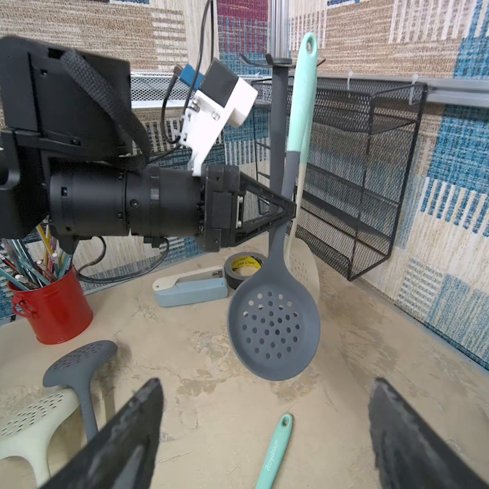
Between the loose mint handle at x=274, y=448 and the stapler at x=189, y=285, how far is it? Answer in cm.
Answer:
32.2
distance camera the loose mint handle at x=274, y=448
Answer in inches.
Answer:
13.8
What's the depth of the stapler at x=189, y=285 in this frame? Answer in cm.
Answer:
56.9
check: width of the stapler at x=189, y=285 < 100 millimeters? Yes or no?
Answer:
Yes.
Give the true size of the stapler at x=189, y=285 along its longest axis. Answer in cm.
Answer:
14.3
